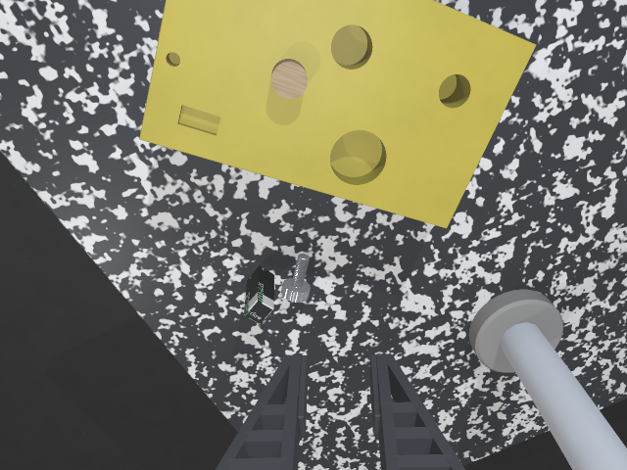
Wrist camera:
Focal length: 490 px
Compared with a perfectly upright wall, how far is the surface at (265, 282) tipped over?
0 deg
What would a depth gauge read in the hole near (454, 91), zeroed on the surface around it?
0.027m
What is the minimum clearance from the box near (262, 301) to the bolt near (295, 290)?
0.008m
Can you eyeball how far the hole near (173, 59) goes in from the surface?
0.009m
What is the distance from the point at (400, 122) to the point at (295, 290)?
0.173m
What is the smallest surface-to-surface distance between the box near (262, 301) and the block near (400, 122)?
0.102m
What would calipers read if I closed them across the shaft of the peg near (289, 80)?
0.021m
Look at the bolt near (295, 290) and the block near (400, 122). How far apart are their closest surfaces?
0.077m
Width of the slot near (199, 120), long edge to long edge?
0.012m
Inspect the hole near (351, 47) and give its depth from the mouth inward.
0.018m
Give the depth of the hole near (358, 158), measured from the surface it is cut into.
0.015m
